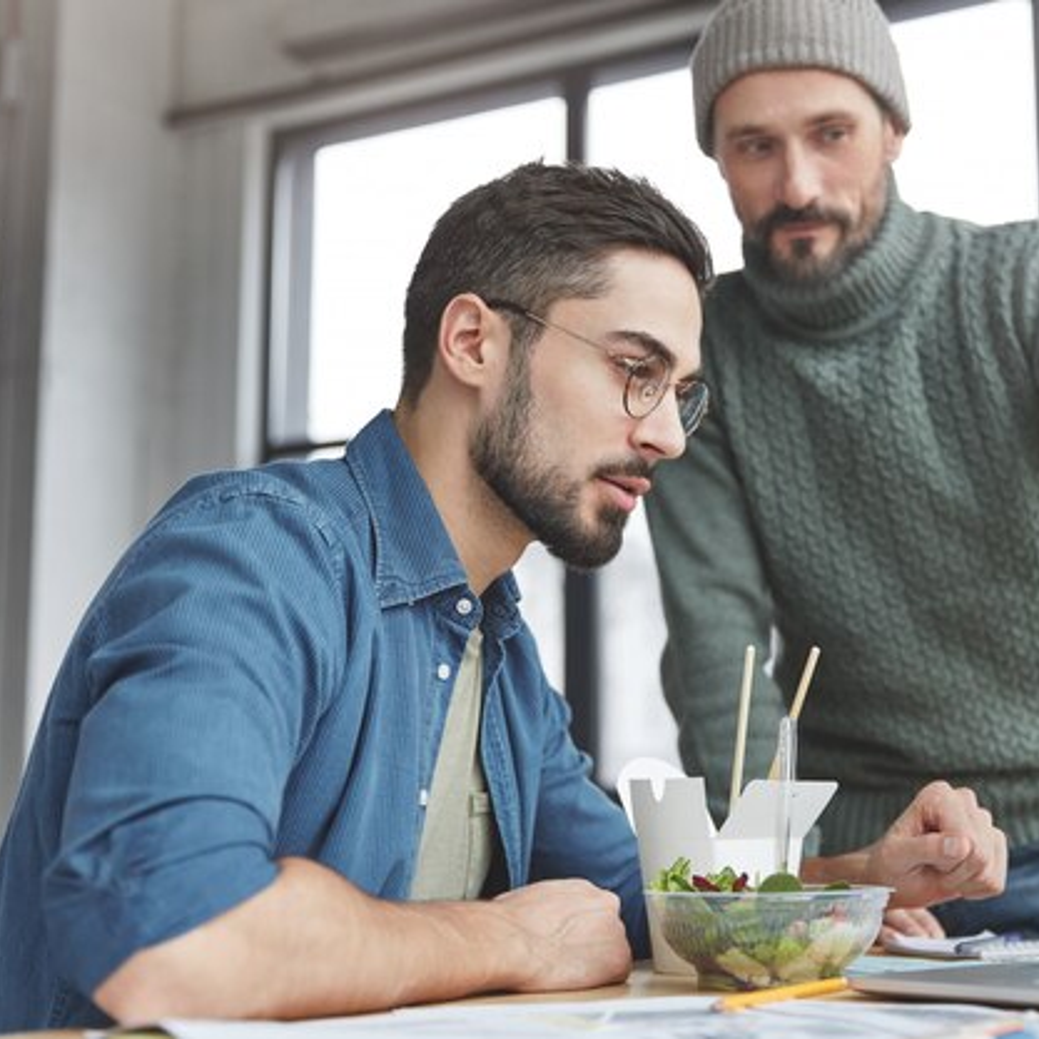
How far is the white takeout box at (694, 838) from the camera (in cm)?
119.1
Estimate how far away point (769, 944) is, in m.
1.023
